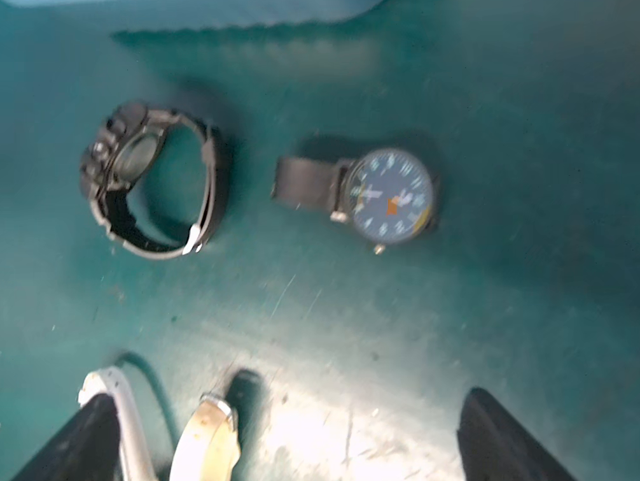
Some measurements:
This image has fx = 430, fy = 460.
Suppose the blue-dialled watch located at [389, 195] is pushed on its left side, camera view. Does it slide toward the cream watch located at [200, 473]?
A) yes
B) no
B
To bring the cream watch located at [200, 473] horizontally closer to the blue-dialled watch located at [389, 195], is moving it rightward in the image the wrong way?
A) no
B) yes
A
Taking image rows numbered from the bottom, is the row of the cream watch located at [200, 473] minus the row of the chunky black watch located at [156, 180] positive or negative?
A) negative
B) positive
A
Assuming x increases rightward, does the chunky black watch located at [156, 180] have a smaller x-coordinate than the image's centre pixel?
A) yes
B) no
A
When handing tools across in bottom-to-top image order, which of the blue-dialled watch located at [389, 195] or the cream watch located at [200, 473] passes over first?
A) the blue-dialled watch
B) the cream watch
B
